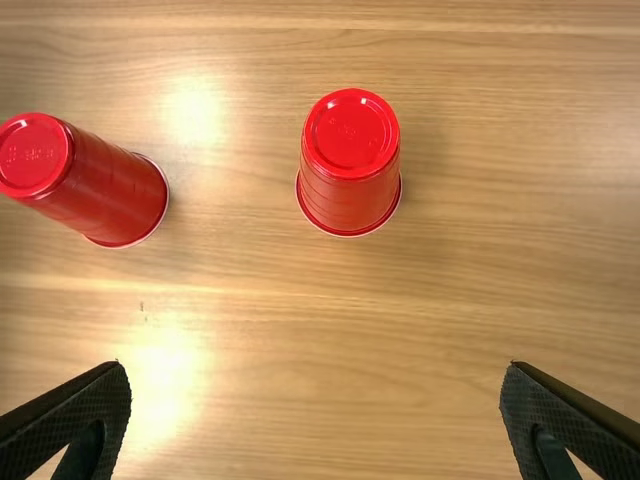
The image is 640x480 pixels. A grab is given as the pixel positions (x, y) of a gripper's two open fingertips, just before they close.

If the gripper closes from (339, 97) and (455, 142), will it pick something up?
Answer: No

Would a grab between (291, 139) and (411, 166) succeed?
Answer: Yes

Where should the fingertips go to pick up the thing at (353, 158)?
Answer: [[291, 156], [409, 170]]

